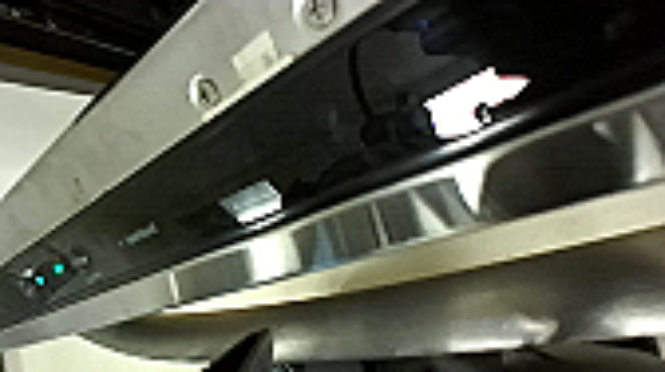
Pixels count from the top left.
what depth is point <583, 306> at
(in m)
0.222
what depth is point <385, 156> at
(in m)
0.160
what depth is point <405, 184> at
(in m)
0.160
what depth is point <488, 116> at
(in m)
0.137
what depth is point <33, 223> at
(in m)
0.313
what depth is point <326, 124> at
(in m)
0.162
